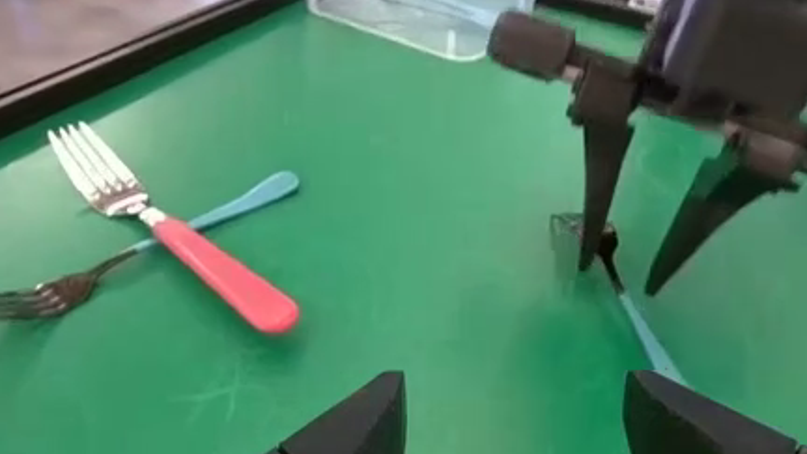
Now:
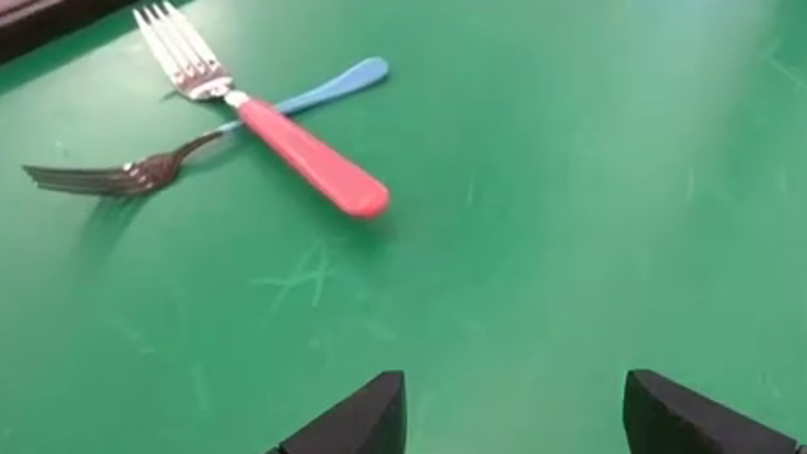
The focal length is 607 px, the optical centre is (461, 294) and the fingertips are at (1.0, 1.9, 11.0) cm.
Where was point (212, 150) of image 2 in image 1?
[125, 268]
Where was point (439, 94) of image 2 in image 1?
[345, 207]
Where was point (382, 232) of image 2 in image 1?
[293, 347]
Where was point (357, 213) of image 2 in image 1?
[269, 330]
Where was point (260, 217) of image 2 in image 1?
[174, 333]
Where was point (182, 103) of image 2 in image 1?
[96, 219]
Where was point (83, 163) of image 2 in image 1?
out of view
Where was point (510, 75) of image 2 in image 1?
[410, 188]
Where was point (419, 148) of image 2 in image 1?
[327, 261]
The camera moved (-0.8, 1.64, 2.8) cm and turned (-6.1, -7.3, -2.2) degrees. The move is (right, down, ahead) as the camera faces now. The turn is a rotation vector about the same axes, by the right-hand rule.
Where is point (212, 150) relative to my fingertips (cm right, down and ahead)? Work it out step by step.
Match in image 1: (125, 268)
Lens distortion: small
Without the rotation = (125, 268) rotated by (6.1, 7.3, 2.2) degrees = (219, 195)
Parallax in y = 195 - 150 = 45 px
Pixels from centre = 195 - 294 = -99 px
Depth = (focal length · move down - pixels from centre · move ahead) / parallax = (607 · 1.64 - (-99) · 2.8) / 45 = (995.48 - (-277.2)) / 45 = 1272.68 / 45 = 28.3 cm
Right of the camera = (x - centre x) · depth / focal length = (212 - 461) · 28.3 / 607 = -11.6 cm
Down from the camera = (y - centre y) · depth / focal length = (150 - 294) · 28.3 / 607 = -6.7 cm
Offset = (right, down, depth) - fingertips = (-11.6, -6.7, 28.3) - (1.0, 1.9, 11.0) = (-12.6, -8.6, 17.3) cm
Between the fingers? no
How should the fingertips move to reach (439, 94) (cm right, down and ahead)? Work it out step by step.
Match in image 1: (345, 207)
Lens distortion: small
Without the rotation = (345, 207) rotated by (6.1, 7.3, 2.2) degrees = (427, 139)
Parallax in y = 139 - 94 = 45 px
Pixels from centre = 139 - 294 = -155 px
Depth = (focal length · move down - pixels from centre · move ahead) / parallax = (607 · 1.64 - (-155) · 2.8) / 45 = (995.48 - (-434)) / 45 = 1429.48 / 45 = 31.8 cm
Right of the camera = (x - centre x) · depth / focal length = (439 - 461) · 31.8 / 607 = -1.2 cm
Down from the camera = (y - centre y) · depth / focal length = (94 - 294) · 31.8 / 607 = -10.5 cm
Offset = (right, down, depth) - fingertips = (-1.2, -10.5, 31.8) - (1.0, 1.9, 11.0) = (-2.2, -12.4, 20.8) cm
Between the fingers? no
